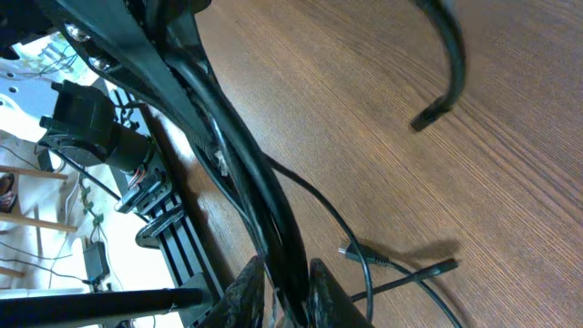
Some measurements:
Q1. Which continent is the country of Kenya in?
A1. Africa

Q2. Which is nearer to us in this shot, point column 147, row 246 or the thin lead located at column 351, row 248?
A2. thin lead located at column 351, row 248

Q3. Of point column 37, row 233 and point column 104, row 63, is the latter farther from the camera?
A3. No.

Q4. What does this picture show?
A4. It shows a tilted close-up view of black gripper parts and dark cables over a brown wood-grain tabletop, with more black equipment and wires in the background.

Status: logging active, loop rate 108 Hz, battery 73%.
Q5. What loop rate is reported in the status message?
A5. The reported loop rate is 108 Hz.

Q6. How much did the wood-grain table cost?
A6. I can't tell the table's price from a photo.

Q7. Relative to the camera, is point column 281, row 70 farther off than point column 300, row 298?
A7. Yes.

